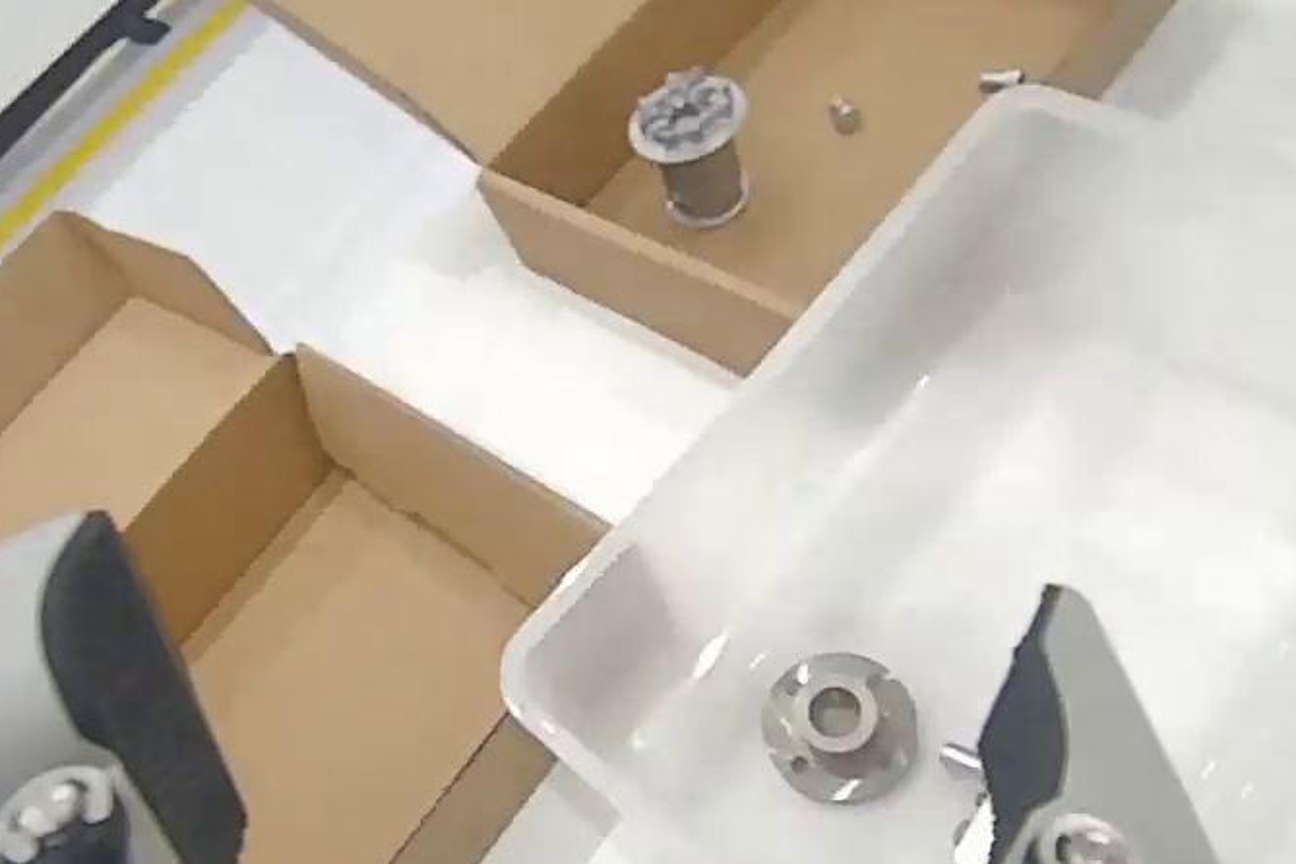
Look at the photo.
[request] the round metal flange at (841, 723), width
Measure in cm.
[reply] 5.4 centimeters
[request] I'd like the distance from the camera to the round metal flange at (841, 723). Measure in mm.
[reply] 336 millimeters
